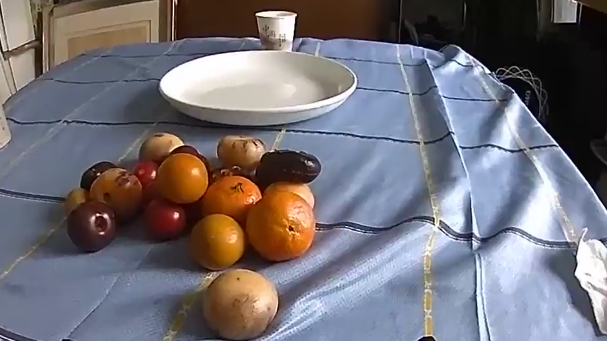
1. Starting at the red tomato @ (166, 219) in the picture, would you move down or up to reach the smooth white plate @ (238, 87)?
up
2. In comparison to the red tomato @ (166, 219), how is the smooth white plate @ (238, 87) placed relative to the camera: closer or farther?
farther
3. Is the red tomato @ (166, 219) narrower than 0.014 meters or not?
no
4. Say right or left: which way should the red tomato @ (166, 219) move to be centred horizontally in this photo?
right
